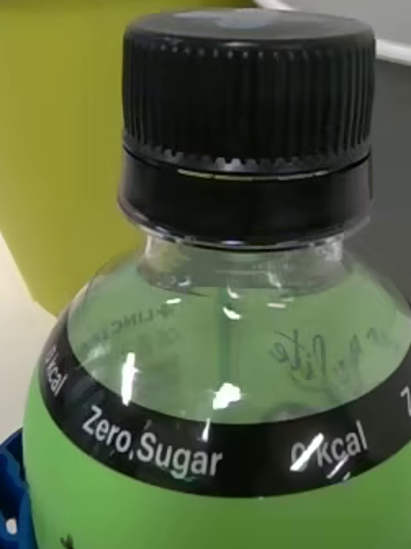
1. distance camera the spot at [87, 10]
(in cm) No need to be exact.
Its depth is about 25 cm.
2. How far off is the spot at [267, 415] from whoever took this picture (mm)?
84 mm, roughly.
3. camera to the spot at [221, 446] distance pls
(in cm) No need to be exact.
Its depth is about 8 cm.
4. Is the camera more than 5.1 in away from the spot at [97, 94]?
yes
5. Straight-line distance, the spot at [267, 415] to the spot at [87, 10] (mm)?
Estimated: 218 mm.
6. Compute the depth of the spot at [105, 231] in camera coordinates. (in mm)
The camera is 351 mm from the spot at [105, 231].
